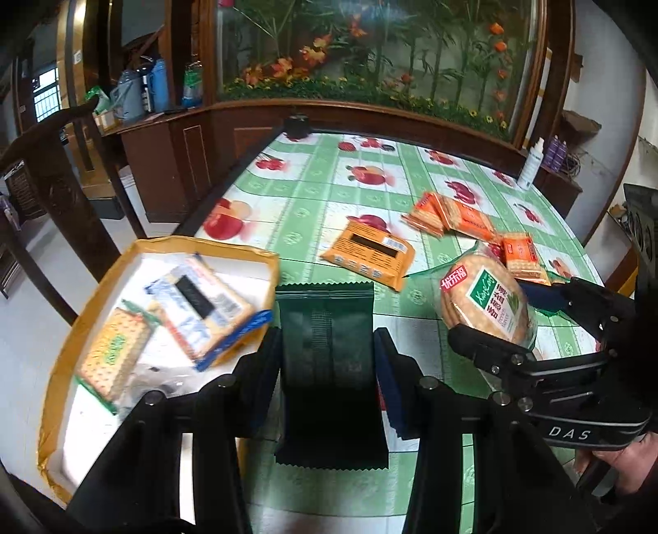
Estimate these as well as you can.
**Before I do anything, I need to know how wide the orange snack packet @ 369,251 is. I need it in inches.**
approx. 3.5 inches

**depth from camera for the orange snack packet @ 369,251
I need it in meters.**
approx. 0.283 meters

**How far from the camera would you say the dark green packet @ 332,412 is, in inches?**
approx. 4.1 inches

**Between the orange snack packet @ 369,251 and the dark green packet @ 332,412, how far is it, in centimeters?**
approx. 20.4 centimeters

